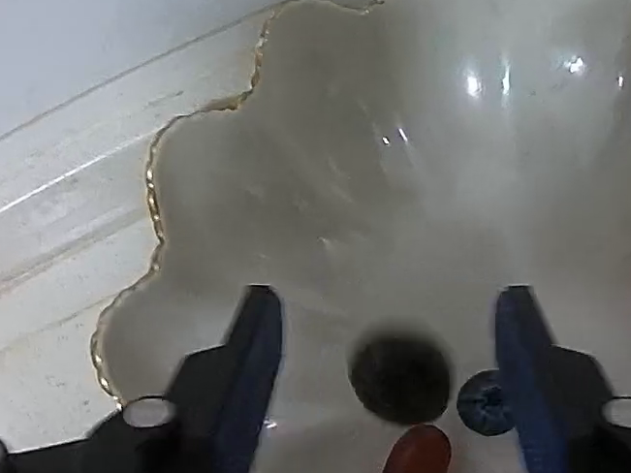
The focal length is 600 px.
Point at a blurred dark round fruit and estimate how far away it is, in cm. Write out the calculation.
Pixel: (400, 379)
Edges: (348, 377), (453, 377)
Span in pixels = 453 - 348 = 105 px
Real span ≈ 3.6 cm
Distance = focal length × real span / span in pixels = 600 × 3.6 / 105 = 20.6 cm
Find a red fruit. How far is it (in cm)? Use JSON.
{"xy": [415, 471], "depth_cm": 16.8}
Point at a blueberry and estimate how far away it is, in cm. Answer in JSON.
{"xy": [485, 403], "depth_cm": 17.9}
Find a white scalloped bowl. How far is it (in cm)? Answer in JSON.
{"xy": [299, 112], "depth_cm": 20.5}
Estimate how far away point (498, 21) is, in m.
0.228
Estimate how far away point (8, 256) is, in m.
0.209
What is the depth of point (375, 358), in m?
0.196
